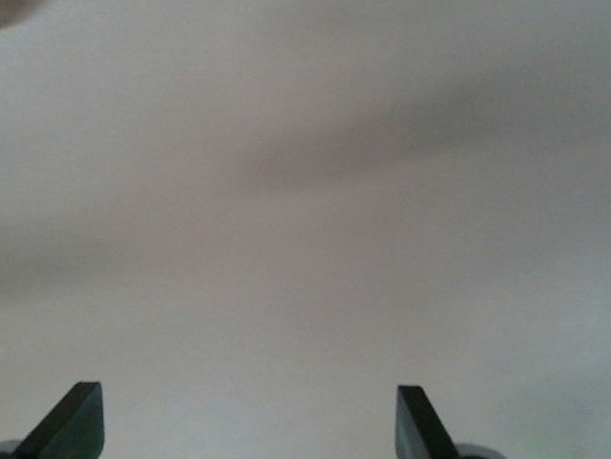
| foreground pick, the point at x=600, y=375 vs the point at x=375, y=202 | point at x=375, y=202 |
| distance the point at x=10, y=292 to the point at x=600, y=375 (centimeters) | 59.7 |
| shallower of the point at x=306, y=367 and the point at x=386, y=142 | point at x=386, y=142 |
| range the point at x=209, y=279 to the point at x=386, y=142 (centimeters) | 18.8 |
